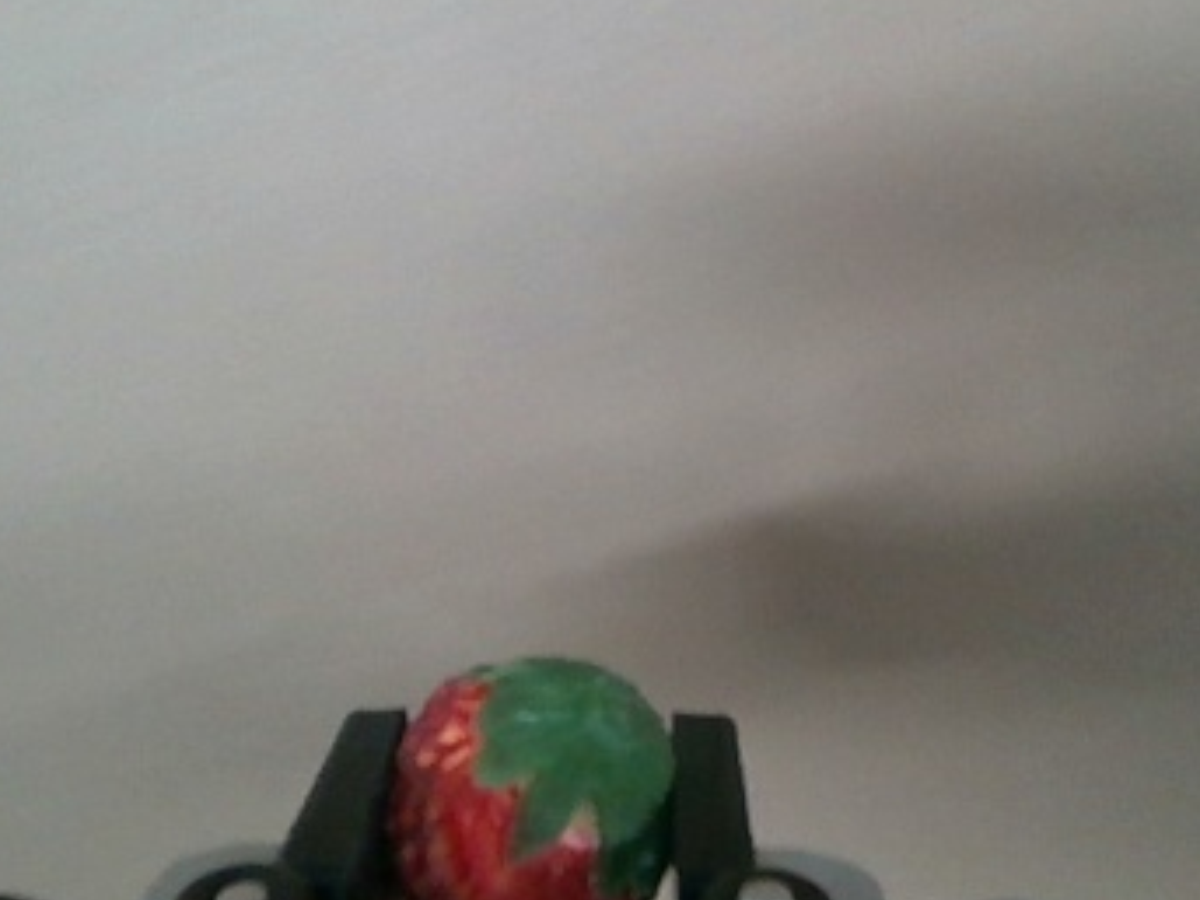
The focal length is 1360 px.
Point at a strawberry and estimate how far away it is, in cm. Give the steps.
Pixel: (530, 817)
Opposite edges: (390, 821), (666, 821)
Apparent size = 666 - 390 = 276 px
Physical size: about 2.9 cm
Depth = focal length * physical size / apparent size = 1360 * 2.9 / 276 = 14.3 cm
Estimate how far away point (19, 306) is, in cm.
23.8
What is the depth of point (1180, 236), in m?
0.211
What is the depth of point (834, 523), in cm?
22.6
